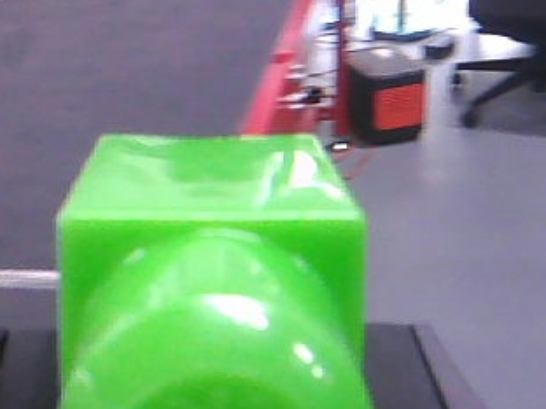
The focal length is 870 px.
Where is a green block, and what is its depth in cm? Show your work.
Position in the image: (209, 284)
Opposite edges: (60, 365), (363, 365)
Span in the image = 363 − 60 = 303 px
Physical span ≈ 3.2 cm
Depth = focal length × physical span ÷ span in the image = 870 × 3.2 ÷ 303 = 9.2 cm
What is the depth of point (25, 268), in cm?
82.5
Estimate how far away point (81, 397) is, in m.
0.09
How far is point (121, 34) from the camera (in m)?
1.52
